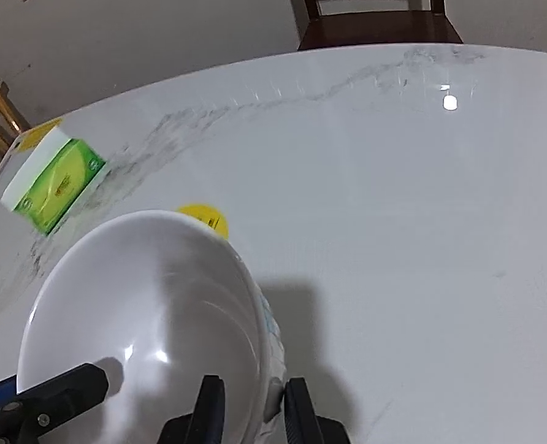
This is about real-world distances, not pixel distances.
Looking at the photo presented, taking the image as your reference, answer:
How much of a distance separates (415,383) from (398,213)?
145 mm

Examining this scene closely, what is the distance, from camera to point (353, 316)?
275mm

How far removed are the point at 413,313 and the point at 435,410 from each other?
74 millimetres

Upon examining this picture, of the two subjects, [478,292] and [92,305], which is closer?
[92,305]

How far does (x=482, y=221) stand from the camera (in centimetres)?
28.7

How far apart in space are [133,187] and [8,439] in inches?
15.52

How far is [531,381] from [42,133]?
34.36 inches

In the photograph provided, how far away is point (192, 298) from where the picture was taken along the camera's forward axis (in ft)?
0.53

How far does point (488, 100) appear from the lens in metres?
0.36

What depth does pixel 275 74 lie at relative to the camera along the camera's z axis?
0.49 m

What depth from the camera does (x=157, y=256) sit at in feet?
0.51

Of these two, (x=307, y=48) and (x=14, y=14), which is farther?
(x=14, y=14)

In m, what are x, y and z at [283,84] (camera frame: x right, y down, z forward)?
(0.015, -0.181, 0.474)

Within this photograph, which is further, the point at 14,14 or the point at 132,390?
the point at 14,14

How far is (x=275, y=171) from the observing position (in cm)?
38.5

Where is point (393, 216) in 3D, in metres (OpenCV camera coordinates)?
(0.103, -0.007, 0.314)

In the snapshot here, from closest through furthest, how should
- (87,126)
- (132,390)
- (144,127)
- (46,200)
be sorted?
1. (132,390)
2. (46,200)
3. (144,127)
4. (87,126)

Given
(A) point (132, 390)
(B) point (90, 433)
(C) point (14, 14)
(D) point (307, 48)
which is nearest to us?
(B) point (90, 433)

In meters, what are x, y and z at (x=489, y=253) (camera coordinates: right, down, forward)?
(0.174, 0.019, 0.269)

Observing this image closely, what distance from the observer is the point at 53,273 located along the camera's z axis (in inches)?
5.51

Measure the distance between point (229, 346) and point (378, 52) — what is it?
454 millimetres

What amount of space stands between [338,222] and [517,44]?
105.6cm

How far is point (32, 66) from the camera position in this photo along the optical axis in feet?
3.73
